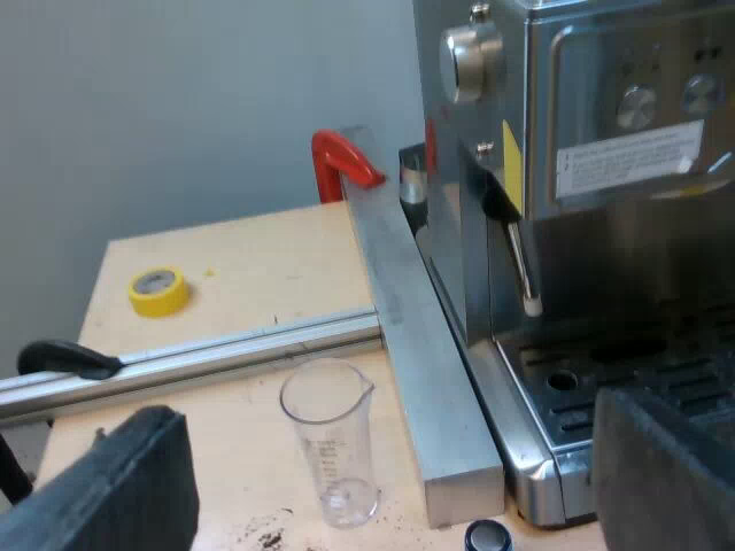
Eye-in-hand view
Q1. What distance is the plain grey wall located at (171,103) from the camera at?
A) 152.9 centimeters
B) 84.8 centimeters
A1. B

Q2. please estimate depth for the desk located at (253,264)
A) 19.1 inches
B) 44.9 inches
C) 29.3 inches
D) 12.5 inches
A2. C

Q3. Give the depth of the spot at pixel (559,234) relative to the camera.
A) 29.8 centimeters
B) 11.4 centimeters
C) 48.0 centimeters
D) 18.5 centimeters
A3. C

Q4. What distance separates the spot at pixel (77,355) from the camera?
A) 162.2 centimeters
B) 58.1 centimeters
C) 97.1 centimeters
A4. B

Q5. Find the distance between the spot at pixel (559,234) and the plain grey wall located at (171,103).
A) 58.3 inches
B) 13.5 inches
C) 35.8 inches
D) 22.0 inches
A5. D

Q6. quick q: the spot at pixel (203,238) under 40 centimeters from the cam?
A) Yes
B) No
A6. B

